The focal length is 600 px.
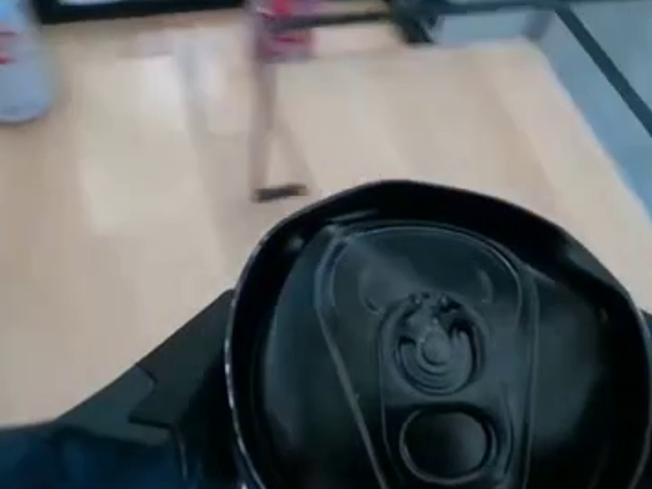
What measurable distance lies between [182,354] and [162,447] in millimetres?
17

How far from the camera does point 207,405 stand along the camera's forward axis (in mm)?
80

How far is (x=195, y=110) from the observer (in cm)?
54.0

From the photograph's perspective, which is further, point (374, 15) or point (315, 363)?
point (374, 15)

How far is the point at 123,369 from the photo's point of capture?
0.412 metres

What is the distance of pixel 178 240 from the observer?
0.470 metres

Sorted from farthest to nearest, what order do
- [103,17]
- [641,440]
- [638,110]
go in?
1. [638,110]
2. [103,17]
3. [641,440]

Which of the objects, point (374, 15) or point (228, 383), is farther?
point (374, 15)

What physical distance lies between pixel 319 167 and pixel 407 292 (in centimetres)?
26.5

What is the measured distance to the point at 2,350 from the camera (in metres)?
0.408

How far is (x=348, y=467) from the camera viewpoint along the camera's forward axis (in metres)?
0.074

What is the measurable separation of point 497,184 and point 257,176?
0.229 m

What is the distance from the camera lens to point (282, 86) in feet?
1.206

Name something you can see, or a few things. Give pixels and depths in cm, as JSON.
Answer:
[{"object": "black-topped can", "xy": [433, 352], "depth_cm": 7.6}]

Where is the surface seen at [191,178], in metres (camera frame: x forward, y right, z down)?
(0.501, -0.112, -0.055)

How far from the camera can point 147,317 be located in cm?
43.3

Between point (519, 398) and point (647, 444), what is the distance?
1.7 centimetres

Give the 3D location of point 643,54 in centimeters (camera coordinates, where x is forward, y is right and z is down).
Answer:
(196.2, 108.5, -64.9)
